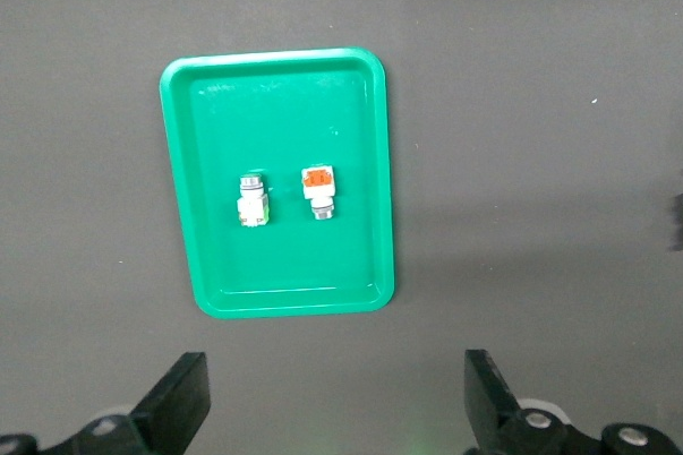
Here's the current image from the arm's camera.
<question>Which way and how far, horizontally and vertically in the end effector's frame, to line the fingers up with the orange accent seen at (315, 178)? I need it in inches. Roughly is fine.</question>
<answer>left by 2 in; up by 3 in</answer>
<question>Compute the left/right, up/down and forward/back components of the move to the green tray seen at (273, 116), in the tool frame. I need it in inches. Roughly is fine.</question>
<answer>left by 4 in; up by 6 in; forward by 16 in</answer>
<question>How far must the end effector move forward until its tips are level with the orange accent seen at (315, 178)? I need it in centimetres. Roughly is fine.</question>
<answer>38 cm</answer>
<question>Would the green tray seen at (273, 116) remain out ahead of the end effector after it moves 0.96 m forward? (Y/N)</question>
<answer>N</answer>
